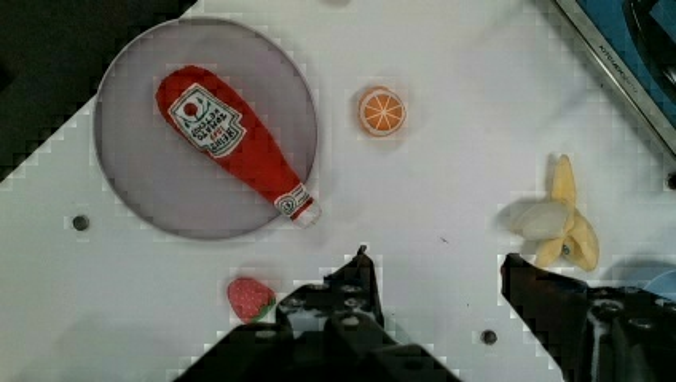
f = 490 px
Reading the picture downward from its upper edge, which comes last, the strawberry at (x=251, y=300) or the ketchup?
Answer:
The strawberry
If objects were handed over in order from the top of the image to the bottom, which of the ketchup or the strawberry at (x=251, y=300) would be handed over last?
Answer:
The strawberry
